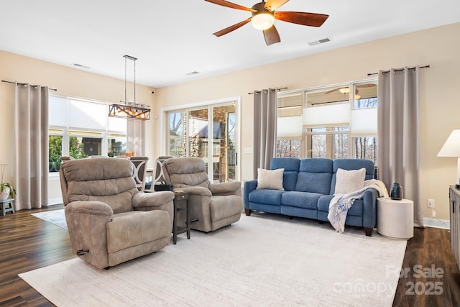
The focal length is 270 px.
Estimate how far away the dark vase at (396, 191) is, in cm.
363.5
